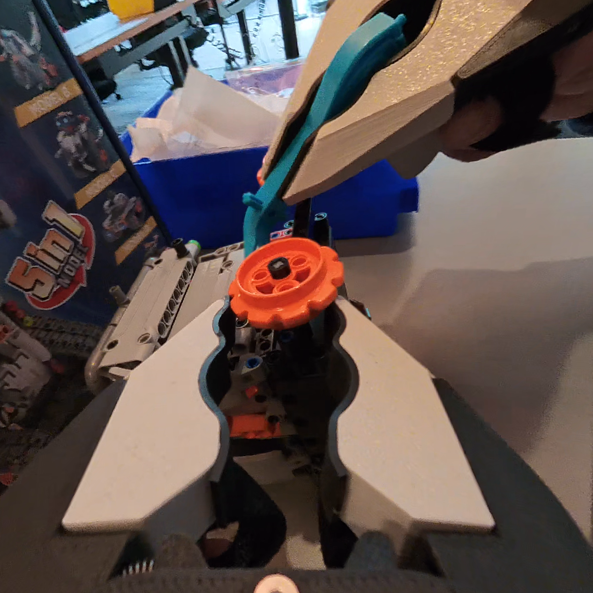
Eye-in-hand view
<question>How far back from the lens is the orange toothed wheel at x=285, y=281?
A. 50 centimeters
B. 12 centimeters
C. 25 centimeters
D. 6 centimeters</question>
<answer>B. 12 centimeters</answer>
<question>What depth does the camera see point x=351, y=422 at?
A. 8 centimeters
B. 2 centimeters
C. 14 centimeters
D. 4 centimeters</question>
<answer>A. 8 centimeters</answer>
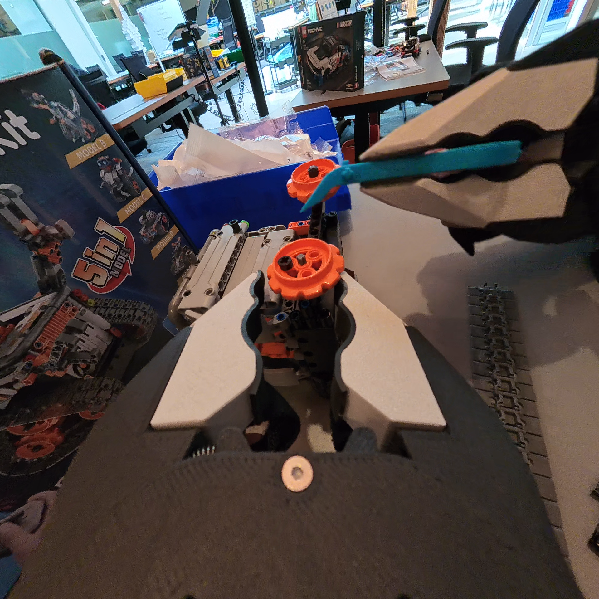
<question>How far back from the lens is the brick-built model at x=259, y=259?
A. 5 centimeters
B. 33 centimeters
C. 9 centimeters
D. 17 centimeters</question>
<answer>D. 17 centimeters</answer>
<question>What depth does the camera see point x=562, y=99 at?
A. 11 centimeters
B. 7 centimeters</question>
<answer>A. 11 centimeters</answer>
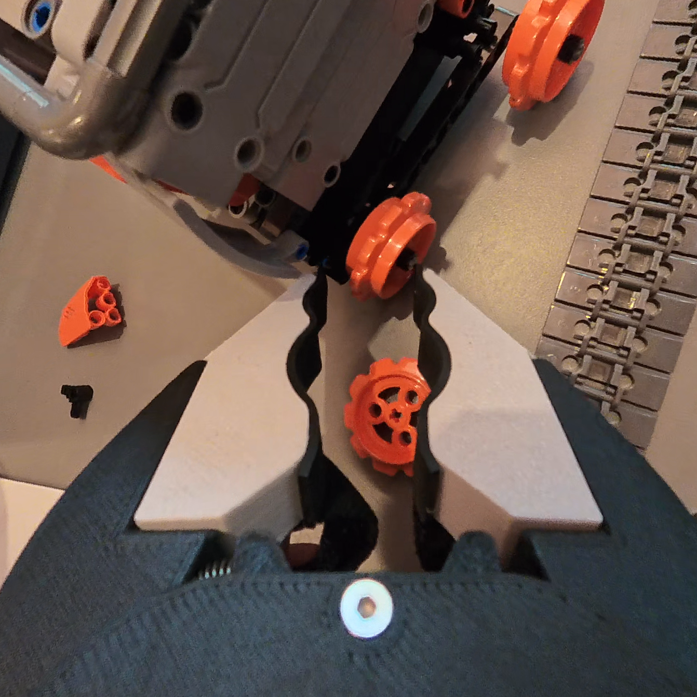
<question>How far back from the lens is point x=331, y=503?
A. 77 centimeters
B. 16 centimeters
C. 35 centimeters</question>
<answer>B. 16 centimeters</answer>
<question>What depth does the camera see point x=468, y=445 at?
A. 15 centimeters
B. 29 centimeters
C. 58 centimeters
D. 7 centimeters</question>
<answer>D. 7 centimeters</answer>
